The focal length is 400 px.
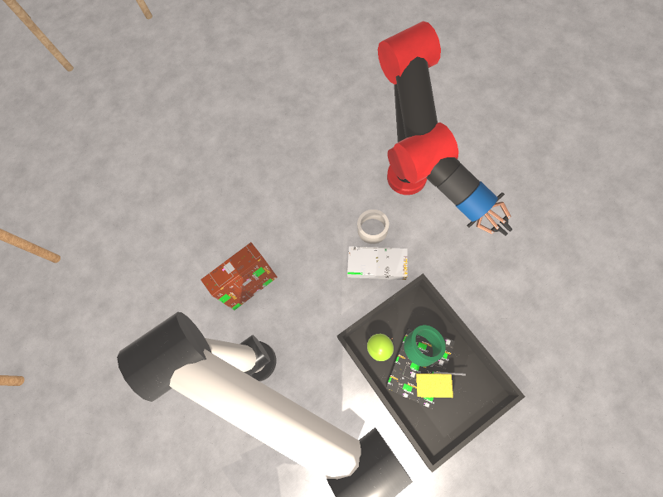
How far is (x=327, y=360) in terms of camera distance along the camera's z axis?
1.145 metres

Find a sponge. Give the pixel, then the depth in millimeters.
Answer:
(434, 385), 1028 millimeters

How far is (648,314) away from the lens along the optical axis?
1.128 meters

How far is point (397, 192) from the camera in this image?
1.303m

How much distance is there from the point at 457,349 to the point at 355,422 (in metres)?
0.350

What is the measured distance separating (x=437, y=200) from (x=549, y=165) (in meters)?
0.387

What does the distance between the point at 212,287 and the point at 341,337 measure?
368 mm

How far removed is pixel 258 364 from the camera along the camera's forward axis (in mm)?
1017

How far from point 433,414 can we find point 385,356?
0.205 m

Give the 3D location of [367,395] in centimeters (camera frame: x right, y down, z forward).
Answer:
(9.9, 40.6, 110.6)

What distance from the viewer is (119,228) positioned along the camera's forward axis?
52.52 inches

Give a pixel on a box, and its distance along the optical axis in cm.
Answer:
(239,277), 105.7 cm

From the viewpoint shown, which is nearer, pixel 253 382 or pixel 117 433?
pixel 253 382

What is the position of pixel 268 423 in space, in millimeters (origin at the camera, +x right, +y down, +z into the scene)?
(-84, 231, 530)

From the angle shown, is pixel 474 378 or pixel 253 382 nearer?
pixel 253 382

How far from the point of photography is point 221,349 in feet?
2.370

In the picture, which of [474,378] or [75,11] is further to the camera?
[75,11]

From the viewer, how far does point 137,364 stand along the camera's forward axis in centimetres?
52.1

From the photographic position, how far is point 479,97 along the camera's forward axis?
1.411 metres
